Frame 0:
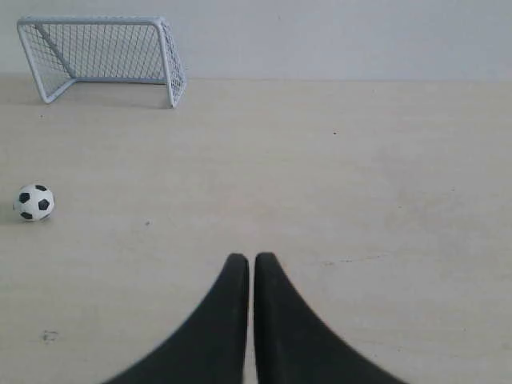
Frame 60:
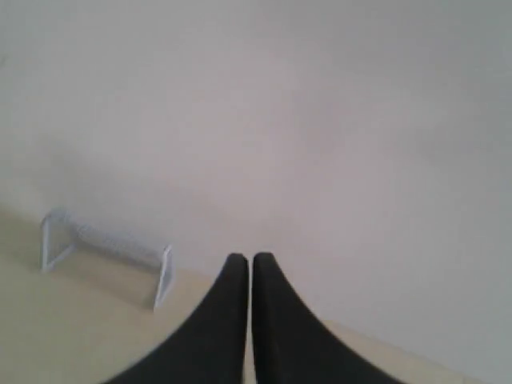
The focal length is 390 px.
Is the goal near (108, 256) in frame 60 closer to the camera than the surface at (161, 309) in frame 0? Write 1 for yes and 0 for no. 0
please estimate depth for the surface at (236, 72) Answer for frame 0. 67.2 centimeters.
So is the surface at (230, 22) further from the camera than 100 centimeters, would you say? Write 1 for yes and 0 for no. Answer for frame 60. 0
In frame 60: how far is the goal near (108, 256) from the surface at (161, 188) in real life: 16.2 centimeters.
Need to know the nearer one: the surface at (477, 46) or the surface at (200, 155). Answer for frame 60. The surface at (477, 46).
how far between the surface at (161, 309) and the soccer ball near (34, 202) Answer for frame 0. 17.1 centimeters.
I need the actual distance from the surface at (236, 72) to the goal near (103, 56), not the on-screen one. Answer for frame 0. 21.8 centimeters.
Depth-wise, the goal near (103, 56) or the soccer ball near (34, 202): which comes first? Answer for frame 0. The soccer ball.
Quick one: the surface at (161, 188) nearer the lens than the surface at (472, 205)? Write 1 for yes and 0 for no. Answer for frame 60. 0
